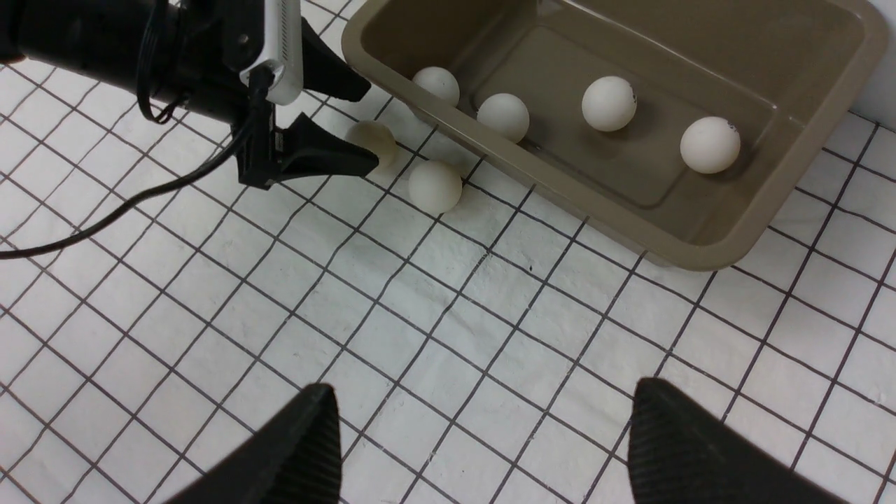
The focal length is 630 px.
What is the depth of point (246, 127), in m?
0.35
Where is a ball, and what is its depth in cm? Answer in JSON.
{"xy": [607, 100], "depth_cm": 46.6}
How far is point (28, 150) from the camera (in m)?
0.53
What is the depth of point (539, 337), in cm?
43.8
